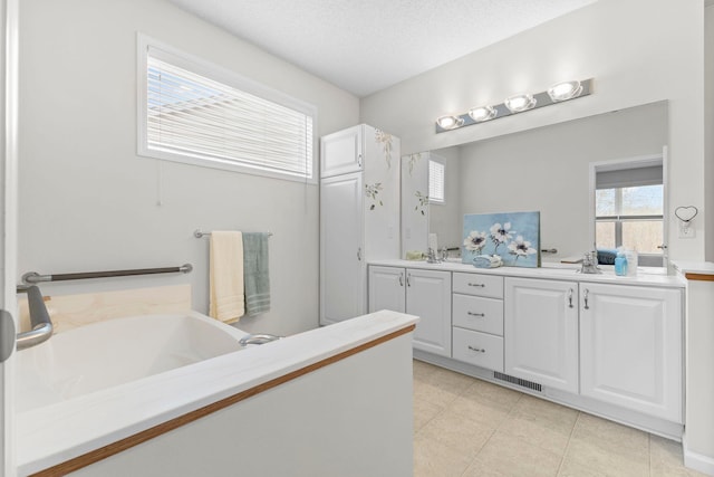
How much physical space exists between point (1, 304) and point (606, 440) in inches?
95.8

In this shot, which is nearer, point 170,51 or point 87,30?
point 87,30

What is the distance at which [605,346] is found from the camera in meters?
1.84

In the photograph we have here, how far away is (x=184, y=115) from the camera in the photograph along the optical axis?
240 centimetres

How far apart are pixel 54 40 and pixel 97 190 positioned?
33.7 inches

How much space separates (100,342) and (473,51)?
353 cm

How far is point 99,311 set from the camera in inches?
77.5

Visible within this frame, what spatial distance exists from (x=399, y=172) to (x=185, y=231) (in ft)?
6.98

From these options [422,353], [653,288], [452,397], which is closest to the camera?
[653,288]

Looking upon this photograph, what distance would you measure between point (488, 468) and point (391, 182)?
8.08 ft

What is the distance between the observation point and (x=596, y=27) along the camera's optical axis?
2.29 meters

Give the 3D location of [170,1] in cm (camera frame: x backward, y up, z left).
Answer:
(-230, 170, 134)

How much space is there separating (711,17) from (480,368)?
2783 millimetres

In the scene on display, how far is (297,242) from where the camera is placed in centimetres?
318

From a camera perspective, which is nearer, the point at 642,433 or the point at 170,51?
the point at 642,433

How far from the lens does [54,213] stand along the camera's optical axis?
1.83 meters

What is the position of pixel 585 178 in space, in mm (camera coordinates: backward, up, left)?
(-2316, 435, -1649)

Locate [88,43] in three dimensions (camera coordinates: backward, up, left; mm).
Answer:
(-1944, 1184, 1628)

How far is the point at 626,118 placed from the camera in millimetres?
2172

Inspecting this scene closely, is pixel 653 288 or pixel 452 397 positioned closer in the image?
pixel 653 288

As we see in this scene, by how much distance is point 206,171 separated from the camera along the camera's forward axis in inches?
98.5

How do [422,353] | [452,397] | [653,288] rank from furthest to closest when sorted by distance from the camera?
[422,353]
[452,397]
[653,288]

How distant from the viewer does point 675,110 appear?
199 centimetres
